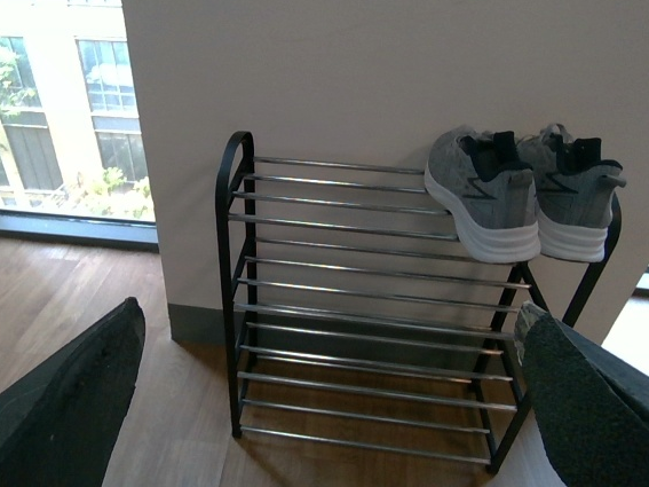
> Is the shoes at <485, 195> on the left or right of the gripper as seen in the photo? Answer in a sentence.
The lateral correction needed for the shoes at <485, 195> is to the right.
> Please estimate how far the shoes at <485, 195> lies ahead of the gripper tips along its pointing axis. Give it in meters. Answer in a sentence.
Measured along the approach axis, the fingertips are short of the shoes at <485, 195> by 0.356m.
